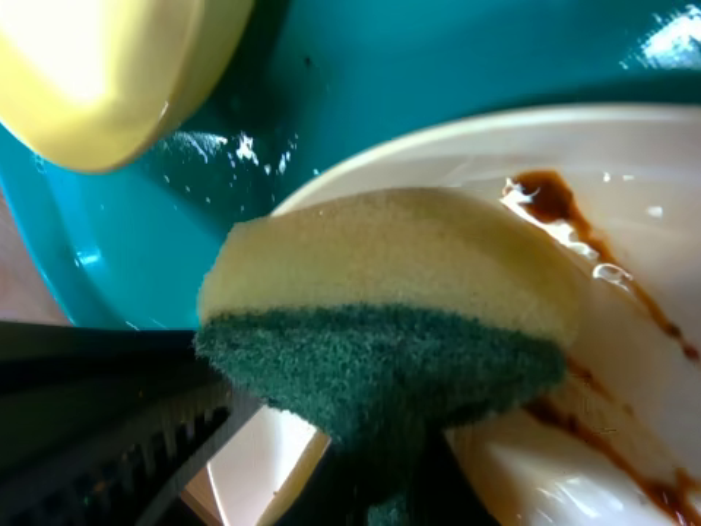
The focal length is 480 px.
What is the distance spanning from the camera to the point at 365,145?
100mm

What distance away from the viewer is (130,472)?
106 millimetres

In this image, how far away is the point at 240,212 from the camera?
13.8 cm

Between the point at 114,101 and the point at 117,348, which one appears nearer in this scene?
the point at 117,348

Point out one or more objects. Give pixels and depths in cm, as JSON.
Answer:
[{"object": "sponge", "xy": [392, 292], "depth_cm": 6.5}]

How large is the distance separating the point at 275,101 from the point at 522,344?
0.08 metres

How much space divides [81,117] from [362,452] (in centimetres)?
13.8

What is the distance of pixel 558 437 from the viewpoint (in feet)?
0.30

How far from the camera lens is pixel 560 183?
7.1 centimetres

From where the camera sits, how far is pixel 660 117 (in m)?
0.06

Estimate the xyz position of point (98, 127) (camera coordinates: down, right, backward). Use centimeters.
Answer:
(-4.0, -7.3, -14.3)

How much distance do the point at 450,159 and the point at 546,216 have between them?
18 mm

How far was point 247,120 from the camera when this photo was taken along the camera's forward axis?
121 millimetres

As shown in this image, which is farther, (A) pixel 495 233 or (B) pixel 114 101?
(B) pixel 114 101

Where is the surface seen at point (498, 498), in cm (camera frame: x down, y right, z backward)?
(5.3, 3.4, -10.4)

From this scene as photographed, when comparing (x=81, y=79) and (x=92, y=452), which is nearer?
(x=92, y=452)

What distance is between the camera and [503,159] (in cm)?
7.4

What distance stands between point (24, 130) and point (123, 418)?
0.11 m
